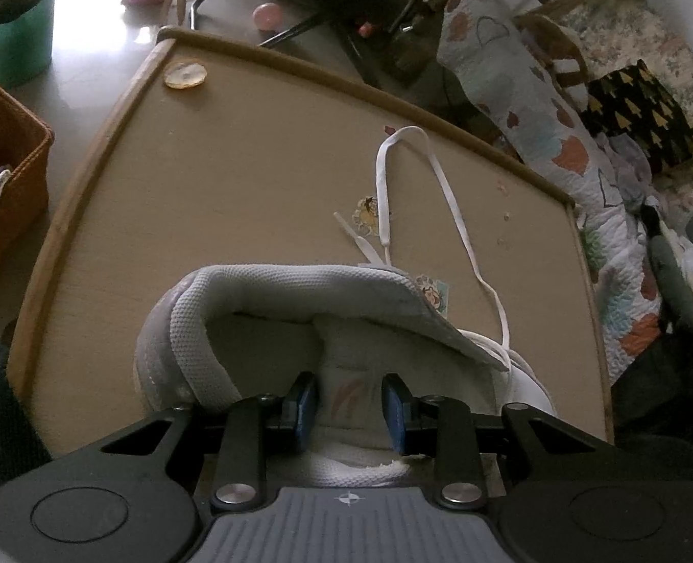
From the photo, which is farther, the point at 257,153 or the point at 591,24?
the point at 591,24

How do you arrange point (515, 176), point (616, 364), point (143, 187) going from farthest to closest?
point (616, 364) → point (515, 176) → point (143, 187)

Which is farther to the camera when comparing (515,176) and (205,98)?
(515,176)

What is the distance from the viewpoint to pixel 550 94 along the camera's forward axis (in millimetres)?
817

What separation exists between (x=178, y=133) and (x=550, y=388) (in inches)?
13.76

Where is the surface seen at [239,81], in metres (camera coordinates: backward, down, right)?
(-0.269, -0.159, -0.085)

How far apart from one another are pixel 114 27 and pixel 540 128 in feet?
4.05

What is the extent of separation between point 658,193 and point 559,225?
2.646ft

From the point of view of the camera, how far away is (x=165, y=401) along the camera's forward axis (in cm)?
9.6

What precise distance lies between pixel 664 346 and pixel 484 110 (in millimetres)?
760

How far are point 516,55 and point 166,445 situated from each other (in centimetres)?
113.9

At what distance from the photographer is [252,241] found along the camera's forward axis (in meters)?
0.22

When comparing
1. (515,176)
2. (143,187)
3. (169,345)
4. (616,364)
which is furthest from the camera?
(616,364)

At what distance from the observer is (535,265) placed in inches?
13.54

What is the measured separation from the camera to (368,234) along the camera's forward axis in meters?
0.26

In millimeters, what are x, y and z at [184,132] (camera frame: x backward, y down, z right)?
(-230, -101, -110)

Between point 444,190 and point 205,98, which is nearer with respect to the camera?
point 205,98

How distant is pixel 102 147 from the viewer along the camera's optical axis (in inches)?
7.68

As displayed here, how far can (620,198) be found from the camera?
73.7 cm

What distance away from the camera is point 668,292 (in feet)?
2.13

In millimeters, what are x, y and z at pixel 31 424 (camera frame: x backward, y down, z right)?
(-128, 67, -152)

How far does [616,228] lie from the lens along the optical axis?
2.276 ft

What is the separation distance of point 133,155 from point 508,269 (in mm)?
308
